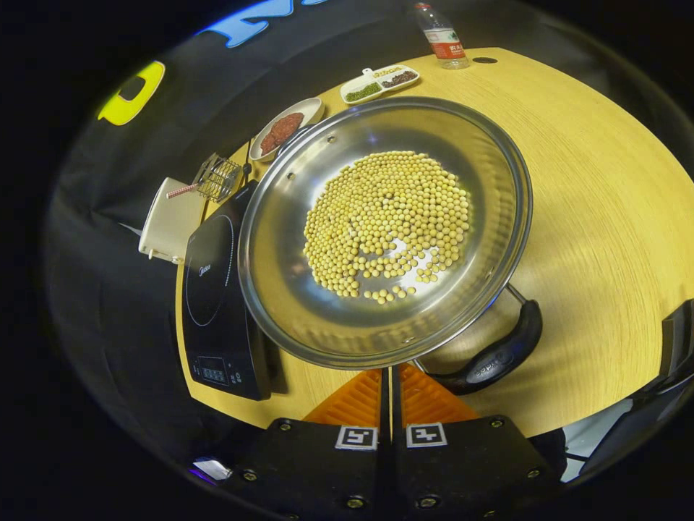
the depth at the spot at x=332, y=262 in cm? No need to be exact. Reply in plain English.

22 cm or so.

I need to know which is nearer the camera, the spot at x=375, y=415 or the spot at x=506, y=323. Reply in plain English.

The spot at x=375, y=415 is the nearer one.

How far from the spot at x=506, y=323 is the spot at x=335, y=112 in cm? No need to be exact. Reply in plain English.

Roughly 49 cm in a straight line.

